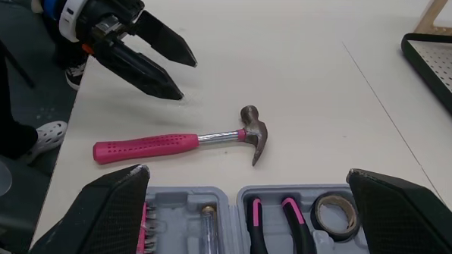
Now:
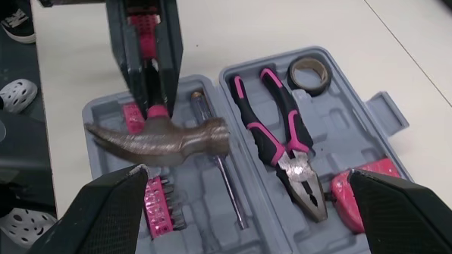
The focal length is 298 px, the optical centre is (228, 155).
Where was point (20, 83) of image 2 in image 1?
[59, 125]
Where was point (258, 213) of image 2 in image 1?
out of view
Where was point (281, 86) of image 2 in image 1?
[303, 222]
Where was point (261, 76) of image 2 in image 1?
[283, 203]
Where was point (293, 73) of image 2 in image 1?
[319, 210]
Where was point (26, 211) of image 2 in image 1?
[11, 253]
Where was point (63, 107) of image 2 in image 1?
[69, 185]
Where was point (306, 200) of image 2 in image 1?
out of view
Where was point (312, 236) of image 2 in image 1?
out of view
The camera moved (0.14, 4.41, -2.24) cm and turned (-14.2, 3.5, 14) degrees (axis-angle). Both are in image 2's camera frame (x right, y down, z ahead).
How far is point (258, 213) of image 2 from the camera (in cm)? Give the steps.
Same point in image 1: out of view, so can't triangulate
Depth ≈ 22.7 cm
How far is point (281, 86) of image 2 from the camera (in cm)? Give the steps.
Same point in image 1: (303, 222)
Lens distortion: small
Without the rotation = (303, 222) rotated by (14.2, -3.5, -14) degrees = (288, 130)
Shift in y = 130 − 86 = 44 px
Pixels from centre = 130 − 155 = -25 px
Depth = (focal length × move down − pixels from centre × move ahead) ÷ shift = (298 × 4.41 − (-25) × (-2.24)) ÷ 44 = (1314.18 − 56) ÷ 44 = 1258.18 ÷ 44 = 28.6 cm
